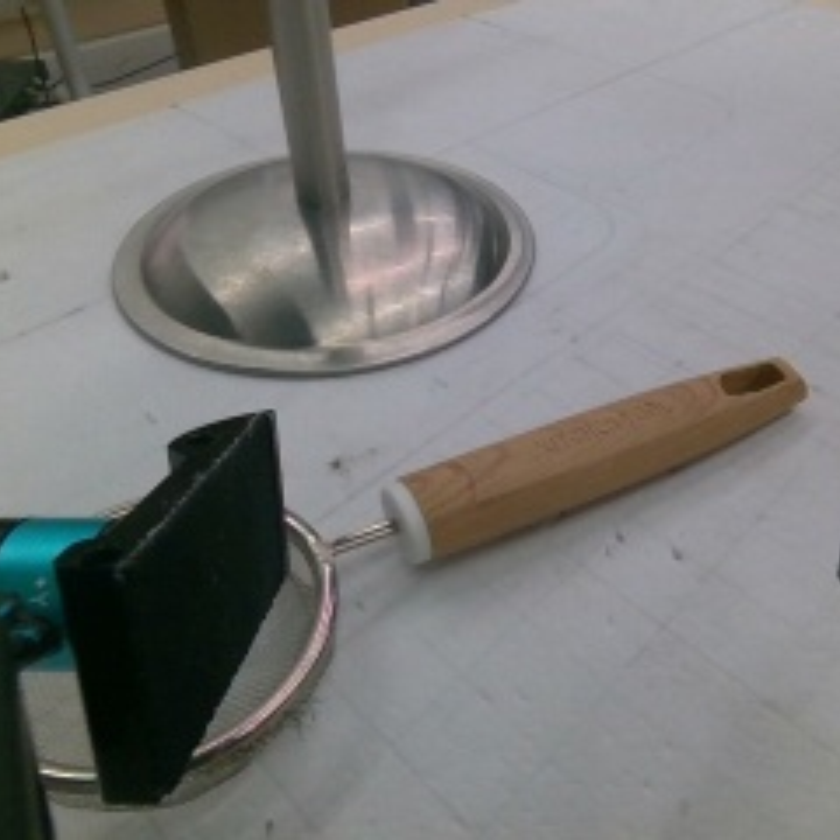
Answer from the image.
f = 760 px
**Question:** If I'm looking through this camera, how far away is the handle at pixel (x=579, y=460)? Answer in inches. Number only.
**Answer:** 7.2

**Question:** The handle at pixel (x=579, y=460) width? Answer in inches. Number only.
**Answer:** 0.8

